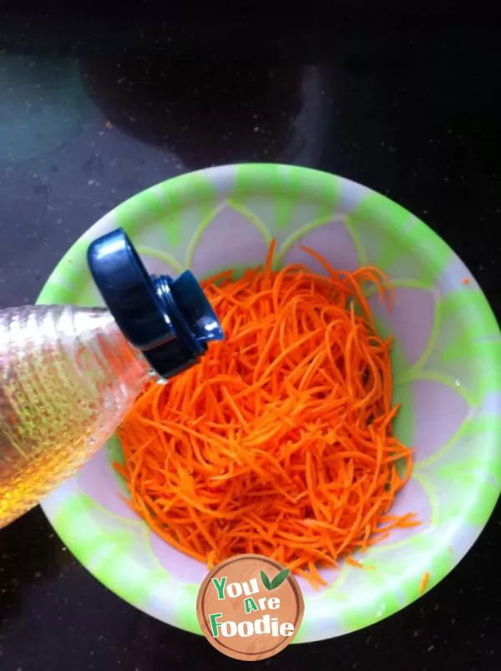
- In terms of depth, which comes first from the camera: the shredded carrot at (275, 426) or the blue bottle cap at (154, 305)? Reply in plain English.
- The blue bottle cap is nearer the lens.
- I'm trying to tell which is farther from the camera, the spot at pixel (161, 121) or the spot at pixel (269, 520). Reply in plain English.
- My answer is the spot at pixel (161, 121).
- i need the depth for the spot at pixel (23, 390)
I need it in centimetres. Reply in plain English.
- Roughly 39.1 cm.
